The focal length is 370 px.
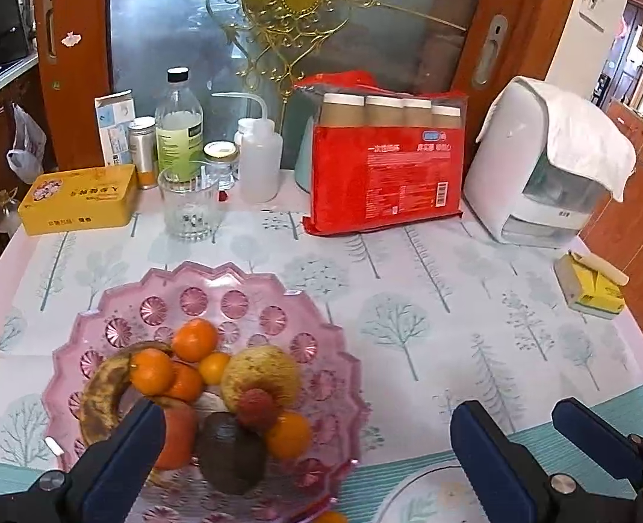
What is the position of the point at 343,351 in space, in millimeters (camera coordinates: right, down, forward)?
(20, 81, 328)

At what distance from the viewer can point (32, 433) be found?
0.844ft

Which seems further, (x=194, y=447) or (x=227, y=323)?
(x=227, y=323)

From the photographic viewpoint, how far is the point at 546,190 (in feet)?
1.800

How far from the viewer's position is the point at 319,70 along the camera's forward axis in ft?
1.887

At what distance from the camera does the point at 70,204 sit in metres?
0.441

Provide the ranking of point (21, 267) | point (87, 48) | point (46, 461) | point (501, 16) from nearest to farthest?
1. point (46, 461)
2. point (21, 267)
3. point (87, 48)
4. point (501, 16)

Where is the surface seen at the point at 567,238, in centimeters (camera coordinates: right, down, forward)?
(51.3, -6.1, 65.2)

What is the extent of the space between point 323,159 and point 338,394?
30.3 cm

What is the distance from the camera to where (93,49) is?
44.3 cm

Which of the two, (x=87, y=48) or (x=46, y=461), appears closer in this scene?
(x=46, y=461)

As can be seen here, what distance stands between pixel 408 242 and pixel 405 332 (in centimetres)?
18.0

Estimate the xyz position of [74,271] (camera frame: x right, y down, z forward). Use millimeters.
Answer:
(-326, 5, 415)

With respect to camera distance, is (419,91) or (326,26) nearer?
(326,26)

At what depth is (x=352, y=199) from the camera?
20.04 inches

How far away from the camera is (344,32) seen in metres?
0.534

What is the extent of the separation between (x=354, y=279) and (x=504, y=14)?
1.832 feet

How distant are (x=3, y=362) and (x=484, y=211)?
2.546 feet

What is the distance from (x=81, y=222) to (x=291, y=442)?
1.419ft

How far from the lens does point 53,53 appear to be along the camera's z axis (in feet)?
1.390

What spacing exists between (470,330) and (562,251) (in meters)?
0.393

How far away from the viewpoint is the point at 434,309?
1.581 ft

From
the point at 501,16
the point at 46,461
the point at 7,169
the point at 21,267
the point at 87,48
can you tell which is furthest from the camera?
the point at 7,169
